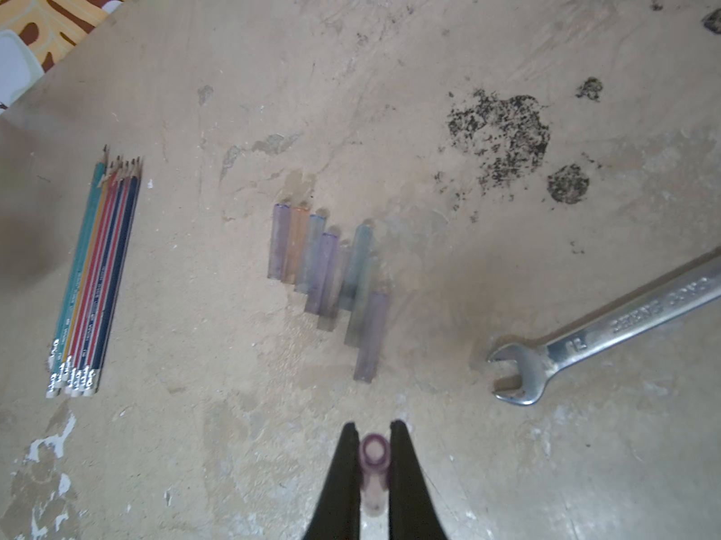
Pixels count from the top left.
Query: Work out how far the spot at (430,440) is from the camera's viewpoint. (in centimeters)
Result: 15.3 centimeters.
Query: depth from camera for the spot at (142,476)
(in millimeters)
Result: 218 millimeters.
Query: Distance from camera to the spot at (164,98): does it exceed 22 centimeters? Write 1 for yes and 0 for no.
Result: 1
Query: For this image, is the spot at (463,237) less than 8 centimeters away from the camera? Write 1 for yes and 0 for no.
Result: 0
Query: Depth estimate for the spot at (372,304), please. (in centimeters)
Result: 17.4 centimeters.
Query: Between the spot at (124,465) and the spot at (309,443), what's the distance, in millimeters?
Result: 155 millimeters.
